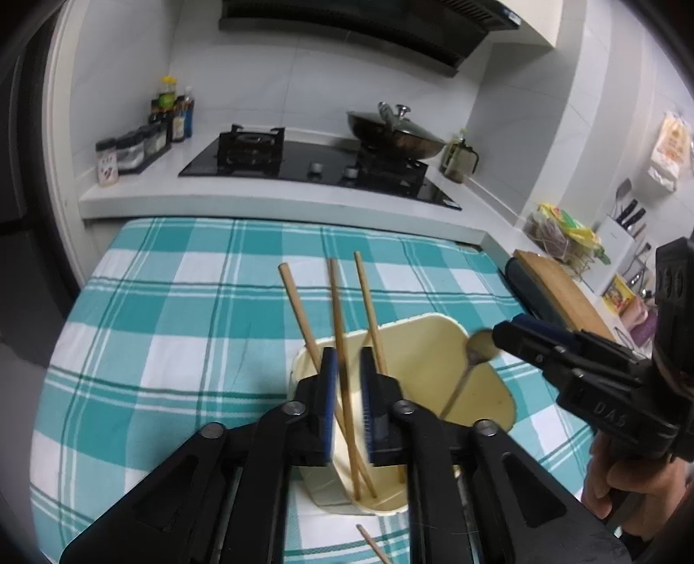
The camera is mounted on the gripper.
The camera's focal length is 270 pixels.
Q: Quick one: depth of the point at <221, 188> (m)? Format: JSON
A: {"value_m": 0.474}
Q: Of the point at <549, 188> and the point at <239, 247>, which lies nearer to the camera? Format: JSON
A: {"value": "point at <239, 247>"}
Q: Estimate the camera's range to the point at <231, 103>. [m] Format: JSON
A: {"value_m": 0.753}
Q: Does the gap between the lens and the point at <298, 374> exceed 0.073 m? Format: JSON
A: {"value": true}
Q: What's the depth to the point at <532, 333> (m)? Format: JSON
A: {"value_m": 0.139}
